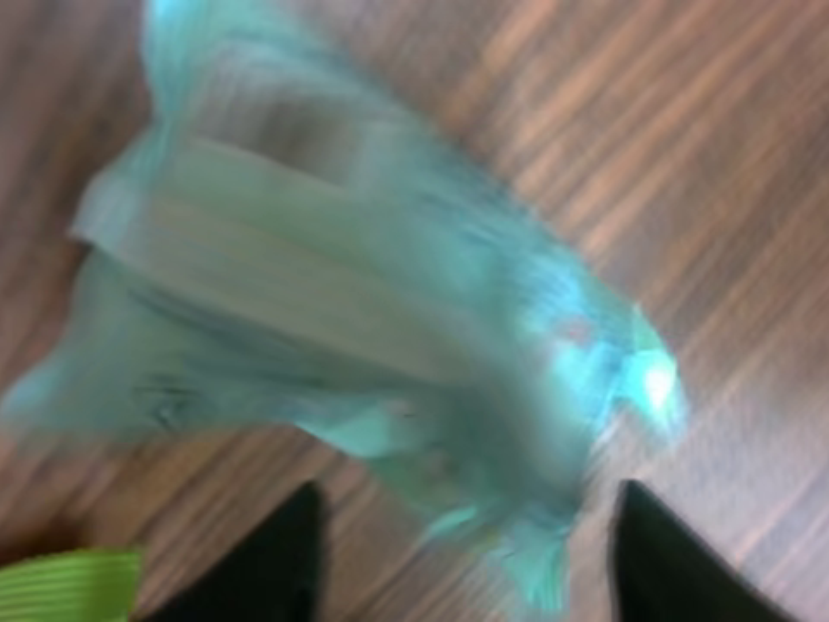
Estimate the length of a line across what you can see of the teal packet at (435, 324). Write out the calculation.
Physical span ≈ 15.4 cm
Opposite edges: (86, 195), (683, 417)
Span in pixels = √((683 - 86)² + (417 - 195)²) = 637 px
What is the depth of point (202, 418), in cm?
12.7
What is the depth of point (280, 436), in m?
0.132
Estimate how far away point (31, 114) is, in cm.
10.1
